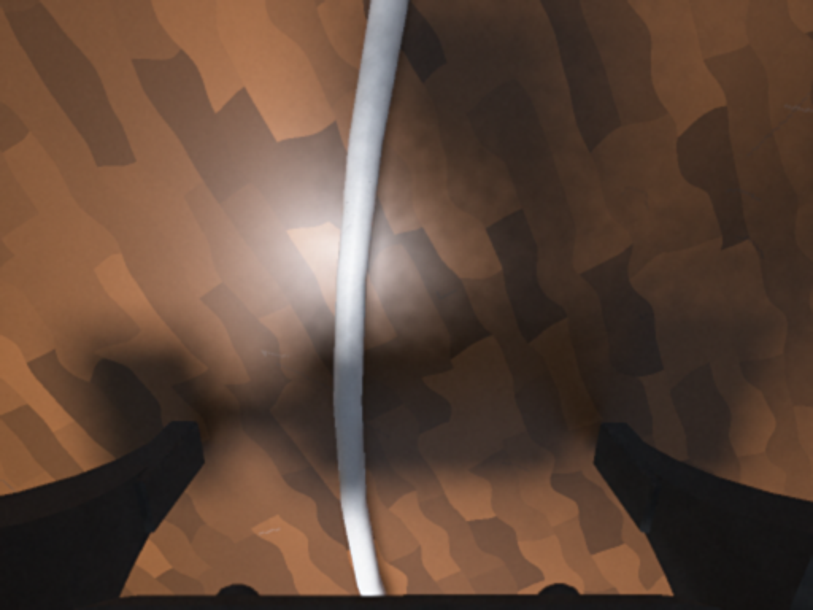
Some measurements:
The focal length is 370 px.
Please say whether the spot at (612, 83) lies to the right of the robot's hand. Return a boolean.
true

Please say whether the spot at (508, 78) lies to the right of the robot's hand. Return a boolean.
true

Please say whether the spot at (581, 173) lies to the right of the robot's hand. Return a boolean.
true

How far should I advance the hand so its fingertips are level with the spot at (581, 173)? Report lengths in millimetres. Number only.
5

